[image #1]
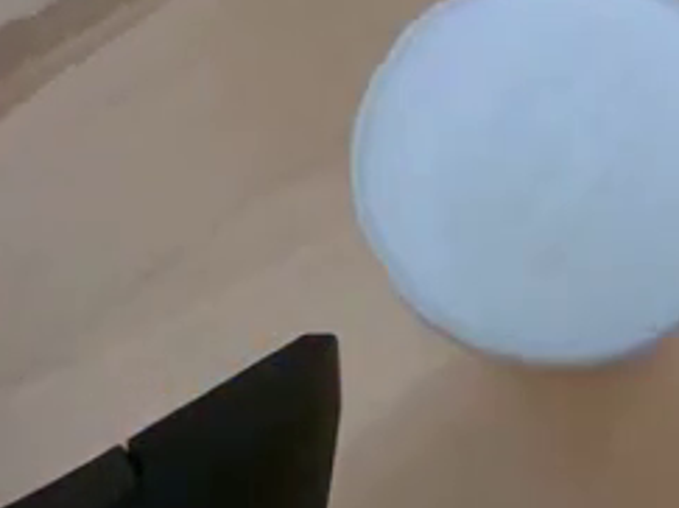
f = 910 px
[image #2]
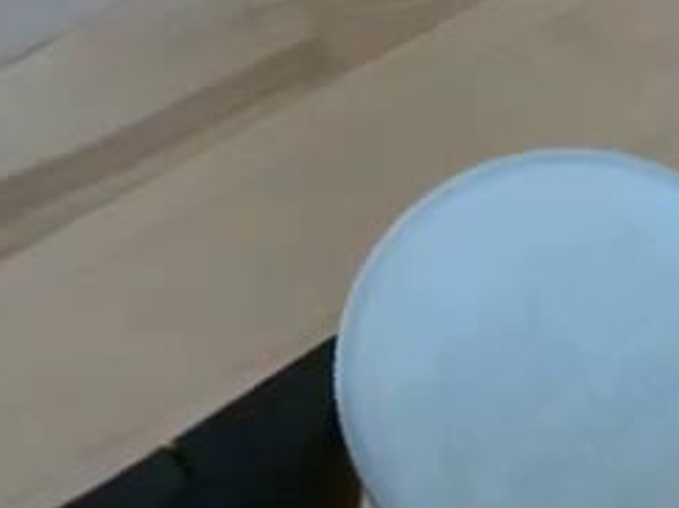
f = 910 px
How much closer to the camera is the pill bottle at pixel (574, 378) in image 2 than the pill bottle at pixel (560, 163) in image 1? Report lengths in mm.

23

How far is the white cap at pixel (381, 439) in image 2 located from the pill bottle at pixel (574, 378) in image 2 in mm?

18

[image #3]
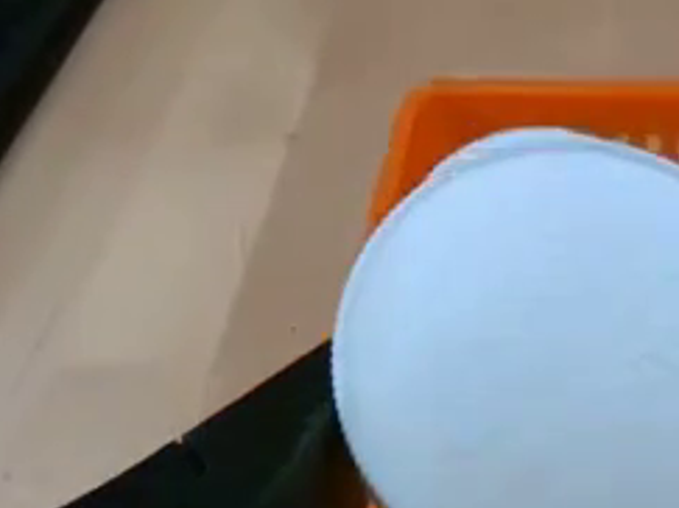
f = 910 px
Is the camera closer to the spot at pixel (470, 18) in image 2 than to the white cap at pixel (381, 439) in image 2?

No.

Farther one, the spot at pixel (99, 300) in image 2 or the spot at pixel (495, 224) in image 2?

spot at pixel (99, 300) in image 2

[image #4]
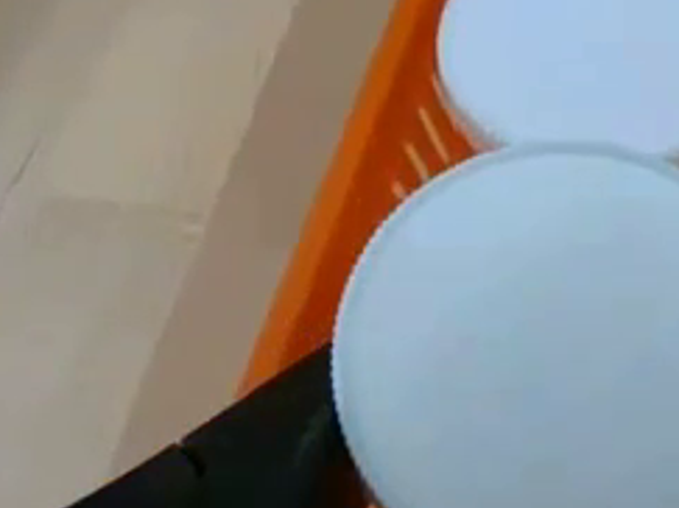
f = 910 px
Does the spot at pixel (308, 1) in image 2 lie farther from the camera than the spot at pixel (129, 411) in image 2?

Yes.

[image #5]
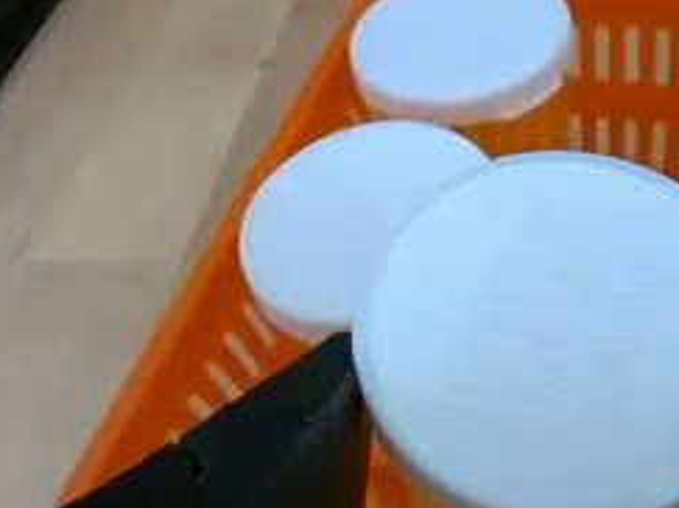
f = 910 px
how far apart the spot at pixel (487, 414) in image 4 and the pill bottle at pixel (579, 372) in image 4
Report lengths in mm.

9

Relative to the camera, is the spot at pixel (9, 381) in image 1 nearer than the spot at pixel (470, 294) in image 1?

No.

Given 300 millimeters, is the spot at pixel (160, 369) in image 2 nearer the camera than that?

Yes.

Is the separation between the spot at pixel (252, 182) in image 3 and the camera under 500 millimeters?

Yes.

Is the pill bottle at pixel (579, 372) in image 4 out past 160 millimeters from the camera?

No.

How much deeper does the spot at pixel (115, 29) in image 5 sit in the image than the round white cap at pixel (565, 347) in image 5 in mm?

237

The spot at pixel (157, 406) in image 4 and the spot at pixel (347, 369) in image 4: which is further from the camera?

spot at pixel (157, 406) in image 4

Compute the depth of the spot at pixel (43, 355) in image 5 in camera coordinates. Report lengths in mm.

240

